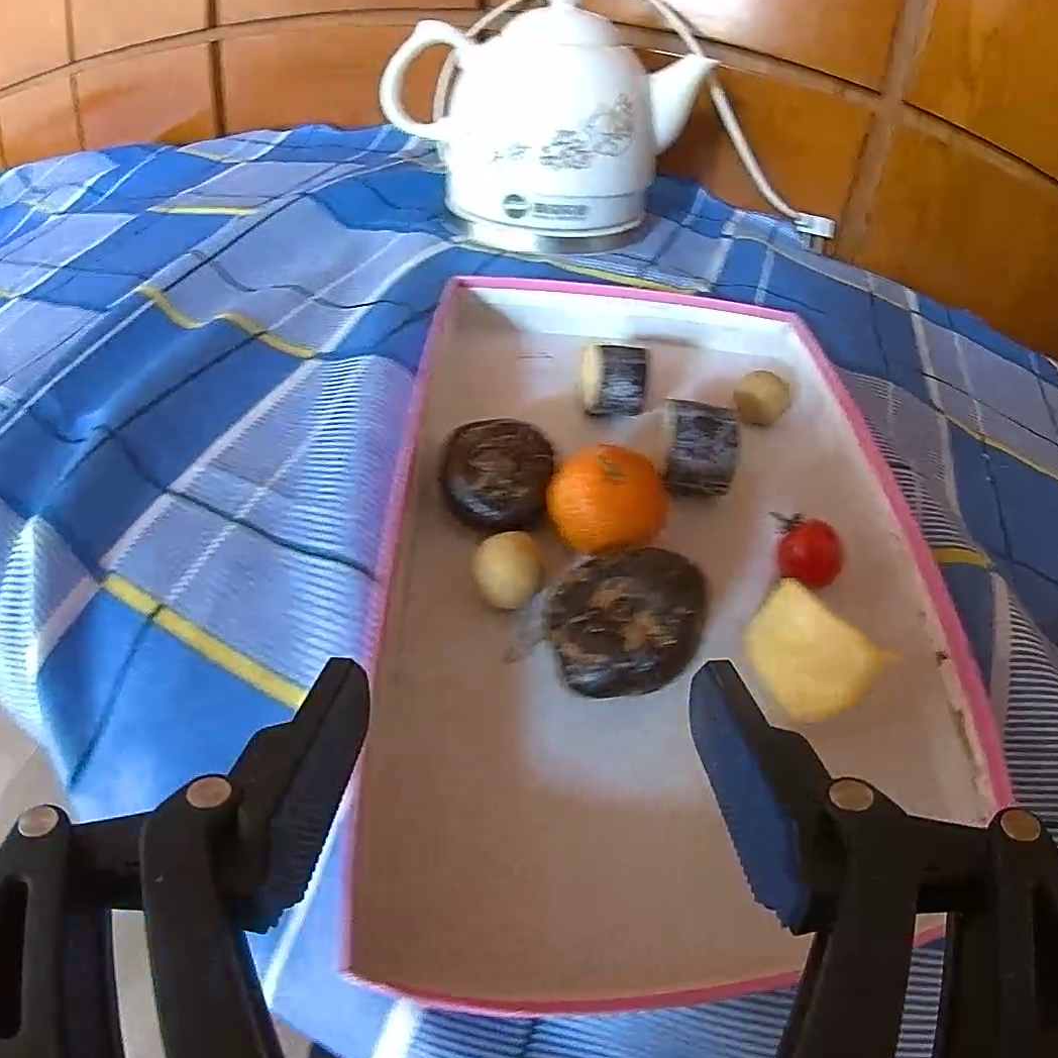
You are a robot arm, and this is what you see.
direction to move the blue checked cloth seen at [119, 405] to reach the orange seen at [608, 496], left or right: right
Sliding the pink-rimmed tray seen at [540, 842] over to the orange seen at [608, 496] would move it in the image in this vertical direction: up.
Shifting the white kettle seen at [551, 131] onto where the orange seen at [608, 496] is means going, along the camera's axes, 0.010 metres to the right, 0.234 metres down and 0.145 metres back.
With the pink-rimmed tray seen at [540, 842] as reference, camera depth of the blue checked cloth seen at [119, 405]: farther.
